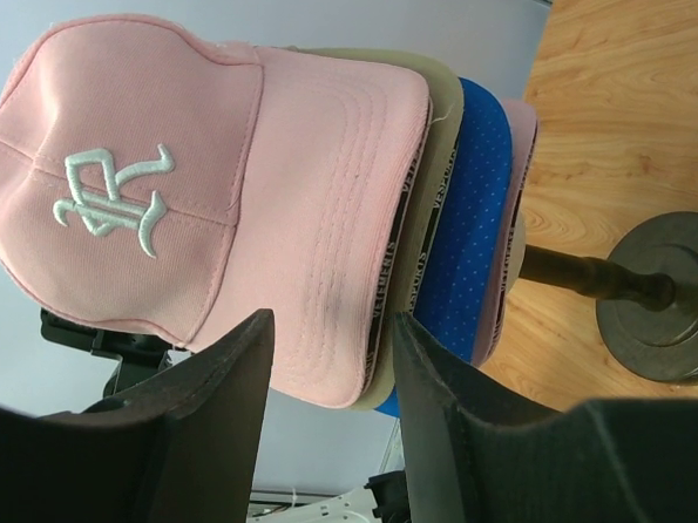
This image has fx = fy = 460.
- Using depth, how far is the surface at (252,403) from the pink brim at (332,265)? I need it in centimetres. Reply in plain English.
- Going straight from the surface at (252,403) to the pink brim at (332,265) covers 5.6 centimeters.
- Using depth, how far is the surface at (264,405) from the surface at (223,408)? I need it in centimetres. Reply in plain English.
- Going straight from the surface at (264,405) to the surface at (223,408) covers 4.3 centimeters.
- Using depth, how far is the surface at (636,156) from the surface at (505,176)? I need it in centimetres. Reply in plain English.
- Going straight from the surface at (636,156) to the surface at (505,176) covers 43.1 centimeters.
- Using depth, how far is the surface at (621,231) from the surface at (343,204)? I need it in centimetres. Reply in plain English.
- Going straight from the surface at (621,231) to the surface at (343,204) covers 45.0 centimeters.
